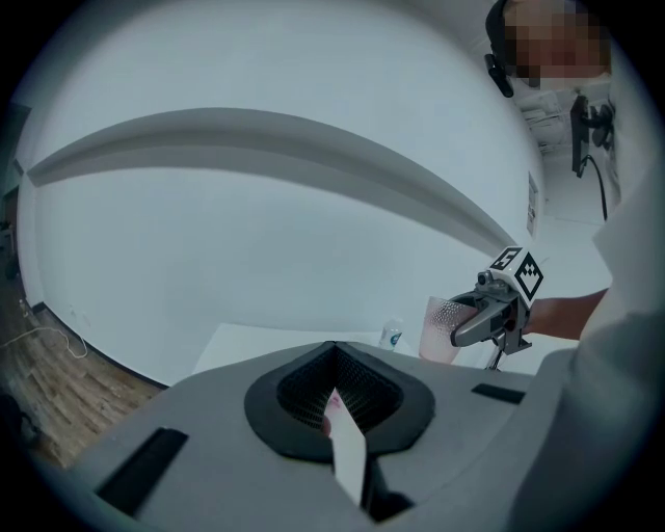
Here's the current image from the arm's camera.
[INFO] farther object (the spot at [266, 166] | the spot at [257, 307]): the spot at [257, 307]
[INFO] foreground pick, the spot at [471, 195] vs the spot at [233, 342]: the spot at [233, 342]
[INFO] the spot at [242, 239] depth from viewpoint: 21 in
